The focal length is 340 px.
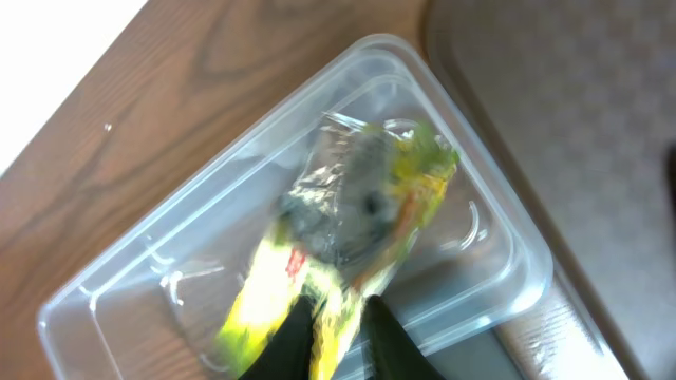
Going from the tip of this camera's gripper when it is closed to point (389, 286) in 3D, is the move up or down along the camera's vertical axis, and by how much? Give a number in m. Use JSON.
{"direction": "down", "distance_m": 0.038}

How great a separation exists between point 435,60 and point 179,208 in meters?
0.194

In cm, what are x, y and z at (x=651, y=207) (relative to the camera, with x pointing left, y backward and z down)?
(-17.9, -19.5, 1.0)

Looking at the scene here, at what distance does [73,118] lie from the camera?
374mm

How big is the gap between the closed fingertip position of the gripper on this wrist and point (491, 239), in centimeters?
16.5

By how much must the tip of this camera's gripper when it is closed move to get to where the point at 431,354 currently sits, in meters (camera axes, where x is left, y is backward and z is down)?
(-0.067, -0.150, 0.084)

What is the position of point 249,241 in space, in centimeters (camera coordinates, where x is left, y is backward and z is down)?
(7.8, -29.4, 4.3)

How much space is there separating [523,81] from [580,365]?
18.2 centimetres

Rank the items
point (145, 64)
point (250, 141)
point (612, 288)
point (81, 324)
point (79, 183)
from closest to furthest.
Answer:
point (250, 141)
point (612, 288)
point (81, 324)
point (145, 64)
point (79, 183)

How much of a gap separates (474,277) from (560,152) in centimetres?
9.6

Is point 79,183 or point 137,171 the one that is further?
point 79,183

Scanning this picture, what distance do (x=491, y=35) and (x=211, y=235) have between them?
261 millimetres

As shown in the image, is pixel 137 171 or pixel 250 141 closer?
pixel 250 141

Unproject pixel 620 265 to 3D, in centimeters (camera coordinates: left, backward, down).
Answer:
(-16.7, -20.2, 4.5)

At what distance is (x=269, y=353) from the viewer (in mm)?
62

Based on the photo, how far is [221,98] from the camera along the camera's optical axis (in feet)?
0.991

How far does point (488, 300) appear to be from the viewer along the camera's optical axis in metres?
0.230

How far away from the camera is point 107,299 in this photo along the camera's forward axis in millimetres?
284

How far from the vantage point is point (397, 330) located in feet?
0.232

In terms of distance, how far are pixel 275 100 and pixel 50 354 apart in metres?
0.253

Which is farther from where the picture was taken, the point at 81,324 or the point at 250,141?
the point at 81,324

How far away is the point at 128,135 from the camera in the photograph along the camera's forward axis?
13.60 inches

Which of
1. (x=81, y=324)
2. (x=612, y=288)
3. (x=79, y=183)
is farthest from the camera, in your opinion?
(x=79, y=183)

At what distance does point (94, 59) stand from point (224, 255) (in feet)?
0.821

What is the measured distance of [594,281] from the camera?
0.680 feet

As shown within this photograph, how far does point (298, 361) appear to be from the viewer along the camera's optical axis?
0.062 metres

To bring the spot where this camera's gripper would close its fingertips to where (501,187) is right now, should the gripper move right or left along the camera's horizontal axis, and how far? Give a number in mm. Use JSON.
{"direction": "right", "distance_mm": 105}
